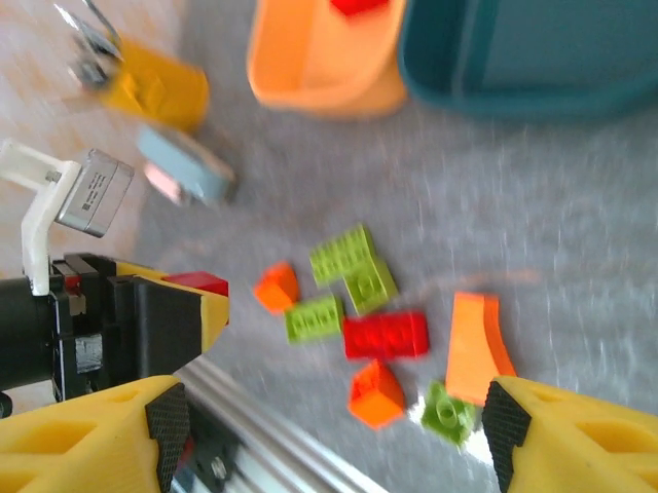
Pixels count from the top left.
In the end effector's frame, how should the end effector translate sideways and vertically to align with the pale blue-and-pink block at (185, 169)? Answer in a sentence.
In gripper coordinates, pointing the fingers straight at the pale blue-and-pink block at (185, 169) calls for a shift of 0.167 m left and 0.051 m down.

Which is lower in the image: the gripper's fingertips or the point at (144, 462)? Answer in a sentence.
The point at (144, 462) is lower in the image.

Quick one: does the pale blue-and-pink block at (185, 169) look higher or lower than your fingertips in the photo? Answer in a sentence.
The pale blue-and-pink block at (185, 169) is higher in the photo.

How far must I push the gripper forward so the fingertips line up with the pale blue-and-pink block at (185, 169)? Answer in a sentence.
The gripper's remaining advance to be level with the pale blue-and-pink block at (185, 169) is 0.375 m.

